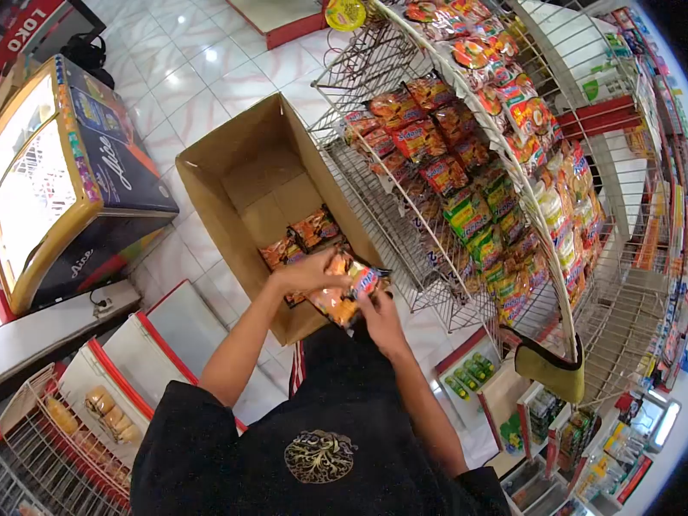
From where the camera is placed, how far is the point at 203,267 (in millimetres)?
1249

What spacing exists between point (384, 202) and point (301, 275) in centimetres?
95.0

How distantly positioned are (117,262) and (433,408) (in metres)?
1.294

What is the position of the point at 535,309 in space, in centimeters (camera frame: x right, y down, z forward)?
(62.7, 16.1, 68.5)

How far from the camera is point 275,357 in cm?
131.6

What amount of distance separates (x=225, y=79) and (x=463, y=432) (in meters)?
3.051

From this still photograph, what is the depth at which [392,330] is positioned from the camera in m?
0.446

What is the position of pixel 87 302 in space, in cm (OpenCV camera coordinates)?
(-112.3, 19.2, 73.5)

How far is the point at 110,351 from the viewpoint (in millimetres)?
648

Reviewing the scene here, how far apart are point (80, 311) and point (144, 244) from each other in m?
0.467

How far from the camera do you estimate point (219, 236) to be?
21.40 inches

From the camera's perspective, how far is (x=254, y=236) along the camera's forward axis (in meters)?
0.816

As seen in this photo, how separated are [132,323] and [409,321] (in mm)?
1457

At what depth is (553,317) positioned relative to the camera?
2.041ft

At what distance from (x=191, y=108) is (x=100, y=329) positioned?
1241 millimetres

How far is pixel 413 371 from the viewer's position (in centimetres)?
40.9

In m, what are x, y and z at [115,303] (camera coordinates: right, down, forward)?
(-1.103, 0.218, 0.915)

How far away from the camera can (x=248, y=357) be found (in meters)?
0.383
